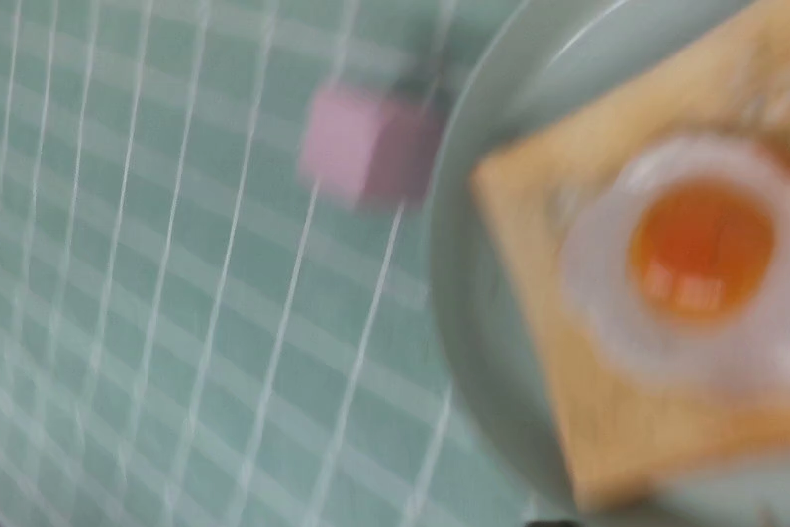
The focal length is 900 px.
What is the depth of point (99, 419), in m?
0.509
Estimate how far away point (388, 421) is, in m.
0.342
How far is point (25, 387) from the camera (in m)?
0.579
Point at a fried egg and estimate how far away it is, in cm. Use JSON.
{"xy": [732, 290], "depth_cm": 21.8}
